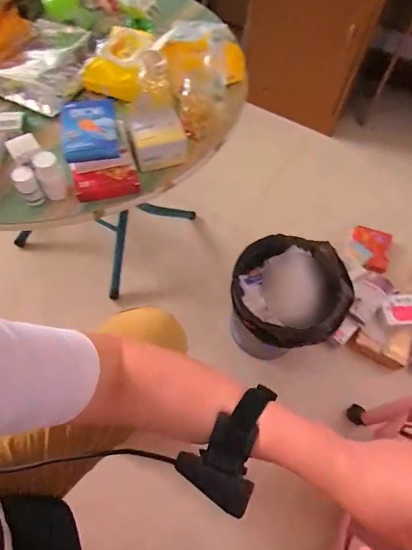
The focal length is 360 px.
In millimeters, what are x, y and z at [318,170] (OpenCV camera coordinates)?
(471, -438, 1503)

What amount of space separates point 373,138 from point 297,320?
3.190 feet

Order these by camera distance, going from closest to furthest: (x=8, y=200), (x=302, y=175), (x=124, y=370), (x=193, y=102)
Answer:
(x=124, y=370) < (x=8, y=200) < (x=193, y=102) < (x=302, y=175)

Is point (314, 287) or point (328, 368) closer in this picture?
point (314, 287)

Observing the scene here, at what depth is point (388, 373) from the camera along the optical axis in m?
0.865

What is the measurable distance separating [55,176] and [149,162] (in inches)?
4.88

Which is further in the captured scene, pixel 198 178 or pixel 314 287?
pixel 198 178

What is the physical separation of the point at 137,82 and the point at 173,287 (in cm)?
54.7

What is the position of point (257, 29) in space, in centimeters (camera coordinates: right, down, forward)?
(14.0, -66.2, 97.0)

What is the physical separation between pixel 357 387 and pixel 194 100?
30.36 inches

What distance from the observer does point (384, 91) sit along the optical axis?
1171mm

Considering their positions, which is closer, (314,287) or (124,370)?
(124,370)

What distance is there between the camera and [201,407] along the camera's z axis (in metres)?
0.314

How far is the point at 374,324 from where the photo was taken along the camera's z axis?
86.7 centimetres

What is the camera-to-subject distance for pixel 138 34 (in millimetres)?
596

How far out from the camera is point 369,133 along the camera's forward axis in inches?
51.62

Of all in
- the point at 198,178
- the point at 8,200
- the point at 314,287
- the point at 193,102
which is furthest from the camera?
the point at 198,178

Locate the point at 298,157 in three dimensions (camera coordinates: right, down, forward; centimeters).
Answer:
(37.3, -47.7, 145.7)

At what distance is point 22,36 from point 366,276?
866 mm

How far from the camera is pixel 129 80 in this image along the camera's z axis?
0.536 meters

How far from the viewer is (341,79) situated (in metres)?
1.126

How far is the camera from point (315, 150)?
1421mm

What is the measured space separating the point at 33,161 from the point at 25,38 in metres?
0.326
